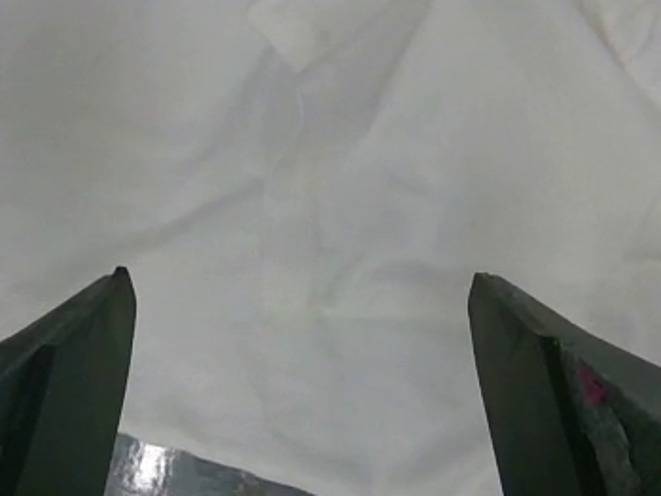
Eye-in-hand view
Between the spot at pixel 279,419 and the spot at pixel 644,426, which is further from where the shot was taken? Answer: The spot at pixel 279,419
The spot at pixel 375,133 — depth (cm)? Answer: About 30.6 cm
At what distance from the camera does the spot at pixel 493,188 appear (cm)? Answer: About 30.0 cm
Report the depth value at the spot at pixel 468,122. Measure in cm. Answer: About 30.2 cm
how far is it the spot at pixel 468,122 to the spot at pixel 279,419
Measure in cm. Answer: About 14.3 cm
